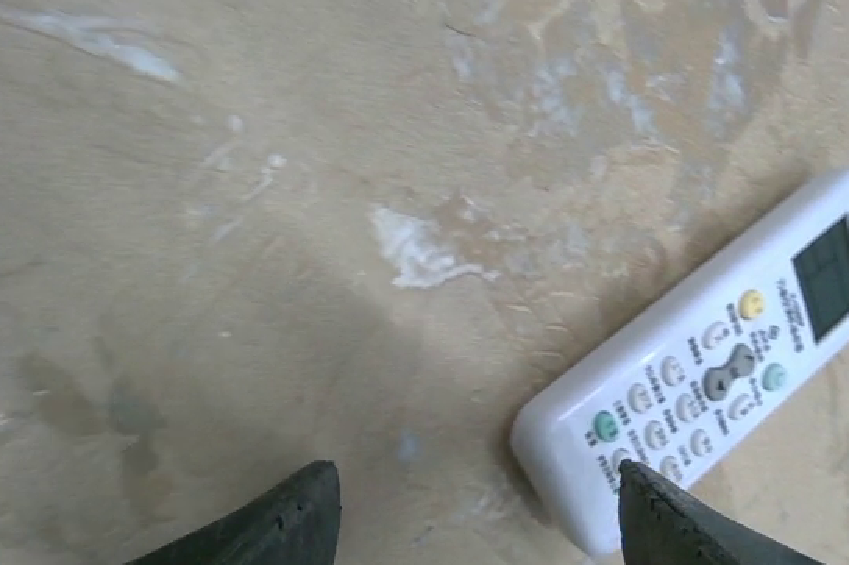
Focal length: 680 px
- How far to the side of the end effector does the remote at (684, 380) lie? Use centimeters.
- right: 5.2 cm
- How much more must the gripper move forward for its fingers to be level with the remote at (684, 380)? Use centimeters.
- 3.3 cm
